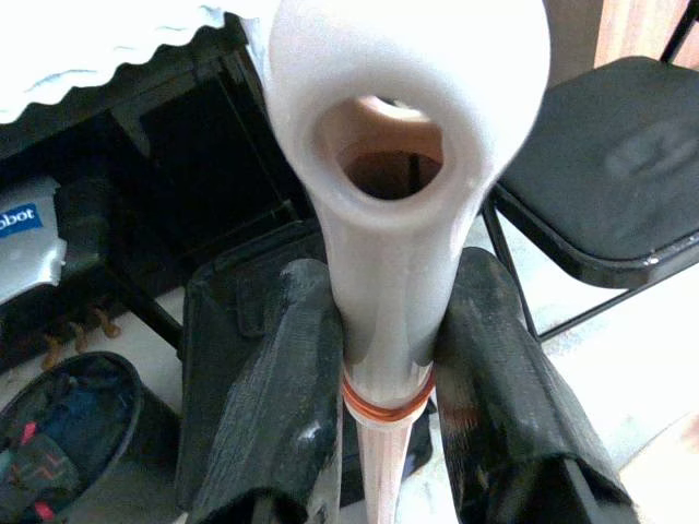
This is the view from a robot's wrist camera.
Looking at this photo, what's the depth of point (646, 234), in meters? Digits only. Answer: 0.492
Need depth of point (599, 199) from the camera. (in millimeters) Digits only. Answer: 541
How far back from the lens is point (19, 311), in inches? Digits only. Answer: 25.1
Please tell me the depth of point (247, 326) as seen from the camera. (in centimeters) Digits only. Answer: 78.6
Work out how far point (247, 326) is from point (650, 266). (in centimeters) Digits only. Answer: 60.3
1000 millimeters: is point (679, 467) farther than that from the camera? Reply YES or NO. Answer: NO
